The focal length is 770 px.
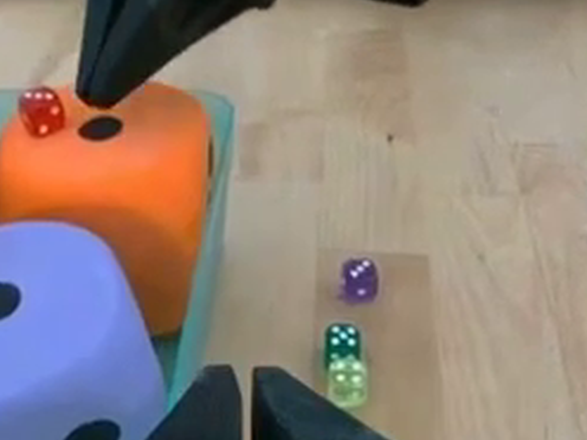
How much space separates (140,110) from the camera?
29.1cm

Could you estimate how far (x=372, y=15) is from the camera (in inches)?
20.79

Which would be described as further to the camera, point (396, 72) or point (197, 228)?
point (396, 72)

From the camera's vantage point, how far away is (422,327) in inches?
12.53

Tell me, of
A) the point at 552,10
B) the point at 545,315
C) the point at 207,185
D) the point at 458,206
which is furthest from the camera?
the point at 552,10

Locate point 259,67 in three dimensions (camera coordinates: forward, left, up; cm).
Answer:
(47.7, 2.3, 9.3)

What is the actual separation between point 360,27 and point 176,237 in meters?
0.292

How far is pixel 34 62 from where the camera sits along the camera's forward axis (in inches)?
19.09

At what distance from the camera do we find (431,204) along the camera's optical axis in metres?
0.378

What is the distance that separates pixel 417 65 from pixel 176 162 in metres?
0.246

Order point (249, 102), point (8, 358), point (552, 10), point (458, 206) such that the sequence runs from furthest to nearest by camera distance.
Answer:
1. point (552, 10)
2. point (249, 102)
3. point (458, 206)
4. point (8, 358)

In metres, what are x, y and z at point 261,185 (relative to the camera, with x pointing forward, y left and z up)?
(0.388, 0.018, 0.017)

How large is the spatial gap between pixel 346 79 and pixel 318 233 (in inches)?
5.46

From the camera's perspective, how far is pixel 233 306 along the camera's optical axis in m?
0.324

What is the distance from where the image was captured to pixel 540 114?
0.438 metres

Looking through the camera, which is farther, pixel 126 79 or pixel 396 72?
pixel 396 72

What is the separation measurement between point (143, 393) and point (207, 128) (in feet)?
0.389

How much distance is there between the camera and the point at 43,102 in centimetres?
27.8

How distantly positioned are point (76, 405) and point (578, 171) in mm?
289

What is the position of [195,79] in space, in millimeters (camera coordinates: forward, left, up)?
(467, 61, 85)

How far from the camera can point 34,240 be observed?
0.764 feet

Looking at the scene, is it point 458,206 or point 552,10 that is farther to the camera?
point 552,10

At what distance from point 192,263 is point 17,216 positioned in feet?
0.212
